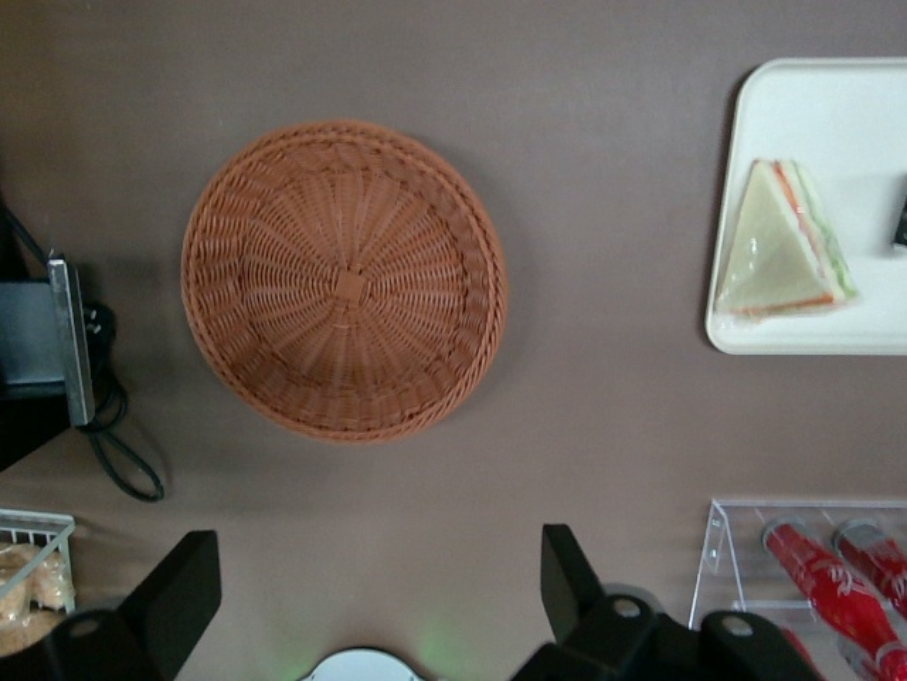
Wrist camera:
Toward the plastic-wrapped triangular white-bread sandwich, the tray at column 829, row 114 must move in the image in this vertical direction: down.
compared to the plastic-wrapped triangular white-bread sandwich, the basket at column 345, row 283 is more to the left in this shot.
In image terms, the vertical direction the tray at column 829, row 114 must move to reach the basket at column 345, row 283 is down.
In the image, the tray at column 829, row 114 is, relative to the basket at column 345, row 283, on the right.
